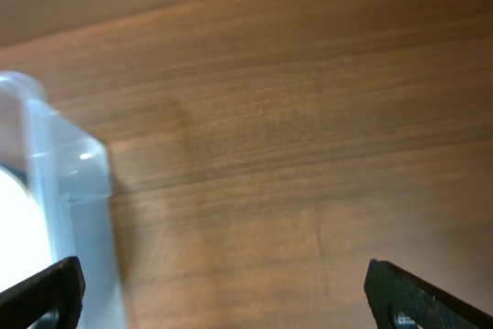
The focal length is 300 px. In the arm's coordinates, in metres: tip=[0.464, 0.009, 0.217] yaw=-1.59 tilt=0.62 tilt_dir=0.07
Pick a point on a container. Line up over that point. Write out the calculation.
Container: pixel (4, 127)
Spot straight below the gripper: (246, 236)
Offset right in the image ≈ -0.221 m
Offset up in the image ≈ 0.099 m
Image right, in the arm's axes = (cos(yaw), sin(yaw)) = (cos(-1.59), sin(-1.59)) = (-0.019, -1.000)
Image up, in the arm's axes = (-sin(yaw), cos(yaw)) = (1.000, -0.019)
Move = offset right × image right + offset up × image up = -0.221 × (-0.019, -1.000) + 0.099 × (1.000, -0.019) = (0.103, 0.219) m
New position = tip + move = (0.464, 0.009) + (0.103, 0.219) = (0.567, 0.228) m
Length of the move = √(0.103² + 0.219²) = 0.242 m
Already lined up (within 0.02 m)? 0.242 ≥ 0.02, so no
